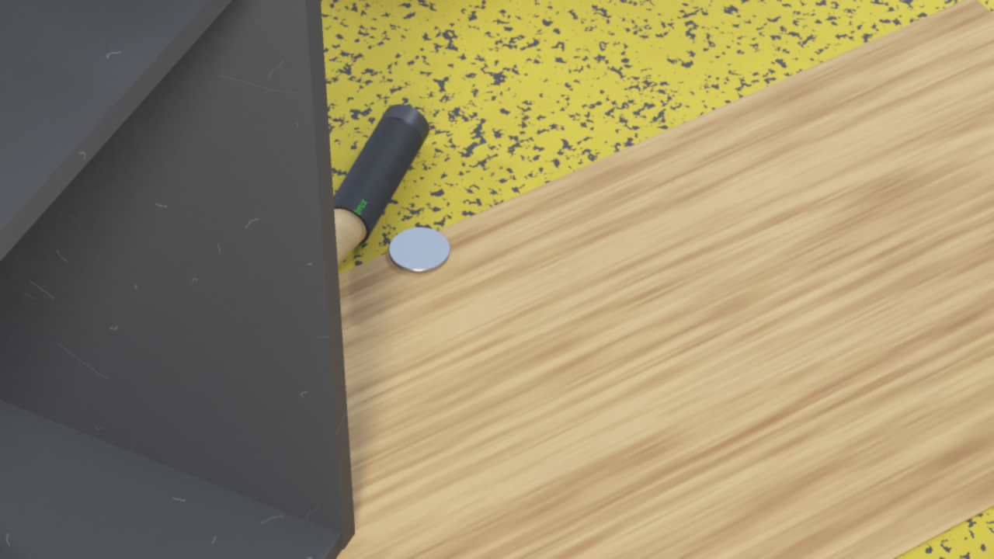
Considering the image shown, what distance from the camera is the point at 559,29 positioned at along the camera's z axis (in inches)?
41.41

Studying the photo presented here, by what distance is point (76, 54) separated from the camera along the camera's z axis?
2.116ft

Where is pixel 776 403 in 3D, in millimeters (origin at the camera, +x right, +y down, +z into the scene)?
(94, 42, 913)

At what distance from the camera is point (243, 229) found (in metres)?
0.785

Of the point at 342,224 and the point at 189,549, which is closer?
the point at 189,549

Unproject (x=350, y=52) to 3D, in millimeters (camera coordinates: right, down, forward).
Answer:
(-56, -87, 1043)

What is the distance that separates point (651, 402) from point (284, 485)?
13.2 centimetres

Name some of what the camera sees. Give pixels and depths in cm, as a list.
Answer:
- marker [377,175]: 96.8 cm

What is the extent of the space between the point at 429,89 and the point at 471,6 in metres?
0.051

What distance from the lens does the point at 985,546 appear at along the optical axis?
870 millimetres

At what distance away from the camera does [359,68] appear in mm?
1036

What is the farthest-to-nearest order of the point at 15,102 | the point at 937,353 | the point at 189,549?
1. the point at 937,353
2. the point at 189,549
3. the point at 15,102

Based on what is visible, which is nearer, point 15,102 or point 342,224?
point 15,102

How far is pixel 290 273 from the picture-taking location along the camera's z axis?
78.8 cm

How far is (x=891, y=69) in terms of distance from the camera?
3.390 ft

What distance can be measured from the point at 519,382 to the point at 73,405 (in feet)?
0.491

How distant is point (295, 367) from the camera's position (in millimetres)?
817

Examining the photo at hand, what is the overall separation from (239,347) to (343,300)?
5.03 inches
